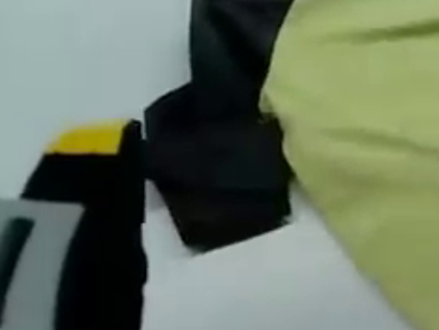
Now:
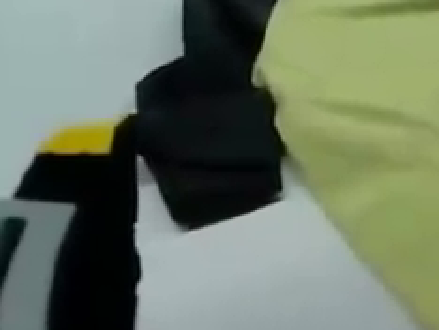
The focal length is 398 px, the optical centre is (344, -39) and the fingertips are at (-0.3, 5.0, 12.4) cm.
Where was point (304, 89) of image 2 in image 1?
[311, 115]
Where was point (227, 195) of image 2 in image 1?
[236, 220]
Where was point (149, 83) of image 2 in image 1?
[157, 109]
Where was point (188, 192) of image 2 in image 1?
[197, 217]
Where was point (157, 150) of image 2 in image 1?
[167, 176]
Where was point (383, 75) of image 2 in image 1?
[388, 101]
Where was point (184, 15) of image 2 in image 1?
[191, 41]
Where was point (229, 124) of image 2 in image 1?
[237, 152]
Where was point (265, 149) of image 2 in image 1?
[273, 176]
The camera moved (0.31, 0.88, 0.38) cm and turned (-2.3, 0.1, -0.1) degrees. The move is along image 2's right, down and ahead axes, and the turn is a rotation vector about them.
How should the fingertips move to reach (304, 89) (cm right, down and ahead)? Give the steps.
Match in image 1: (311, 115)
Lens distortion: small
With the camera's turn undone = (311, 115) rotated by (2.3, -0.1, 0.1) degrees = (311, 97)
Parallax in y = 97 - 89 = 8 px, too small to triangulate
Depth ≈ 24.9 cm
Right of the camera ≈ -2.6 cm
Down from the camera ≈ 8.3 cm
From the fingertips = (right, down, depth) - fingertips = (-2.6, 8.3, 24.9) - (-0.3, 5.0, 12.4) = (-2.3, 3.3, 12.5) cm
Between the fingers? no
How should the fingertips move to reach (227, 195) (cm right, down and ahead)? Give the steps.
Match in image 1: (236, 220)
Lens distortion: too large to triangulate
Depth ≈ 17.5 cm
Right of the camera ≈ -6.1 cm
Down from the camera ≈ 12.3 cm
From the fingertips = (right, down, depth) - fingertips = (-6.1, 12.3, 17.5) - (-0.3, 5.0, 12.4) = (-5.8, 7.3, 5.1) cm
Between the fingers? no
